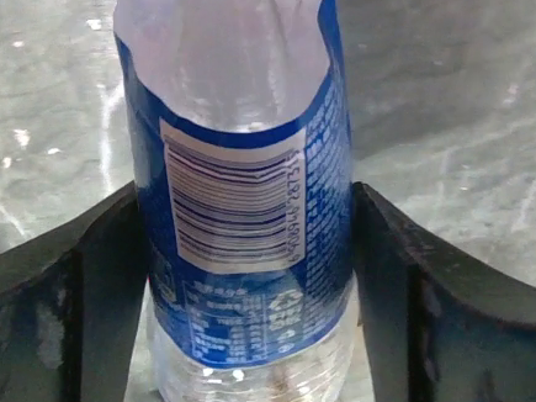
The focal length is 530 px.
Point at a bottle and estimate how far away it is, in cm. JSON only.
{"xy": [227, 14], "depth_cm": 9.5}
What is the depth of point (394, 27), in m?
0.13
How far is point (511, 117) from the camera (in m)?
0.15
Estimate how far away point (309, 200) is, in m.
0.11
